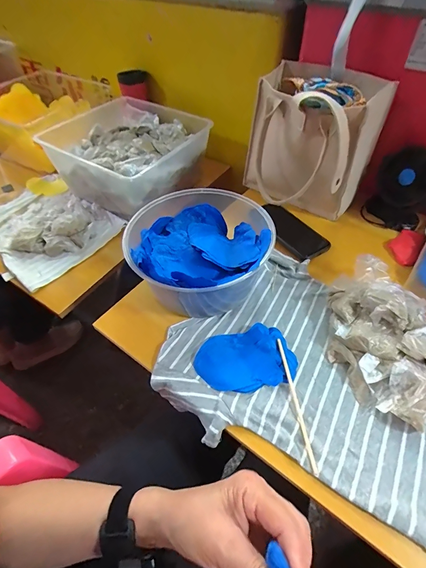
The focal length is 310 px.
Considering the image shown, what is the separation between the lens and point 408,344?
0.404m

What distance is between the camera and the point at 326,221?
0.648m

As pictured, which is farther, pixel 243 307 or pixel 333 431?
pixel 243 307

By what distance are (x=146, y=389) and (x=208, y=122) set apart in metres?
0.764

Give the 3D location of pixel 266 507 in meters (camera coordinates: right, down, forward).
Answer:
(0.042, 0.177, 0.246)

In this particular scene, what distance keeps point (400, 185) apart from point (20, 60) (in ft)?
4.207

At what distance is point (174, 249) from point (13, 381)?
2.759 feet

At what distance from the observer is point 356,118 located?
0.484m

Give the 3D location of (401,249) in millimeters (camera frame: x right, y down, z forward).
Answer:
(351, -65, 578)

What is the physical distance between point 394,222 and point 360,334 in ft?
1.044

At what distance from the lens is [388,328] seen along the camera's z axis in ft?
1.430

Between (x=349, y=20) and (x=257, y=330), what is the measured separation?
0.512 m

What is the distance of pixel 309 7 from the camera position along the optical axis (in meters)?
0.566

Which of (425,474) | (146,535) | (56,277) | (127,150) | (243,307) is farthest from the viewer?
(127,150)

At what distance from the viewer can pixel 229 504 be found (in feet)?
0.834

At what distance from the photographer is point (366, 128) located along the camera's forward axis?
51.3 centimetres

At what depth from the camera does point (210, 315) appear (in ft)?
1.624

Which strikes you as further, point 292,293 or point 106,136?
point 106,136

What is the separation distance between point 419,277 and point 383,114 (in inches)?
11.40

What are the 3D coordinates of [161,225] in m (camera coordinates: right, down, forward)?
(-0.091, -0.103, 0.550)

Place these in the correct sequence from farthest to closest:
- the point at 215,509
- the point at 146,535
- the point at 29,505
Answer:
1. the point at 29,505
2. the point at 146,535
3. the point at 215,509

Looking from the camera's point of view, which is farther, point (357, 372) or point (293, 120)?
point (293, 120)

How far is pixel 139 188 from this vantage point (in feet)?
2.033
